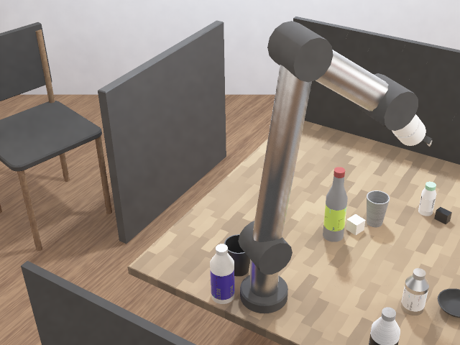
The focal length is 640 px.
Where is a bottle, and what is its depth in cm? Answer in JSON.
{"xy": [415, 292], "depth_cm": 157.6}
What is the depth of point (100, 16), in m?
3.826
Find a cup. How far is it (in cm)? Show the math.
Position in the image: (376, 208)
Edges: (378, 190), (378, 226)
Apparent span = 226 - 190 = 36 px
Actual span: about 10.6 cm
Depth = focal length * actual span / apparent span = 640 * 10.6 / 36 = 188.4 cm
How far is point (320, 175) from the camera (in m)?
2.132
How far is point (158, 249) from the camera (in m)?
1.837
